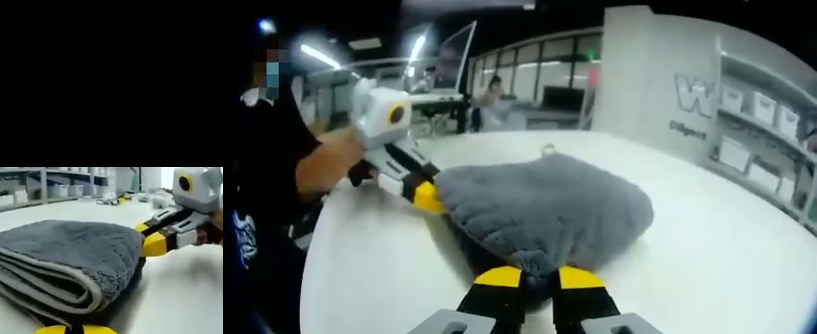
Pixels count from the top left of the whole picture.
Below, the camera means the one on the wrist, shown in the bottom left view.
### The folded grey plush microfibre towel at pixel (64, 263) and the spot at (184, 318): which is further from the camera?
The spot at (184, 318).

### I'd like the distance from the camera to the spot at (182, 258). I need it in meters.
About 0.313 m.

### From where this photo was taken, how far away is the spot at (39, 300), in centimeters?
About 11.3 cm.

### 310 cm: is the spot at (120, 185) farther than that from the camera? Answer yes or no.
Yes.

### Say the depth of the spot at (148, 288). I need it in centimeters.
About 20.6 cm.

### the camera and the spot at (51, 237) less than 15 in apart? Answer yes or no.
Yes.

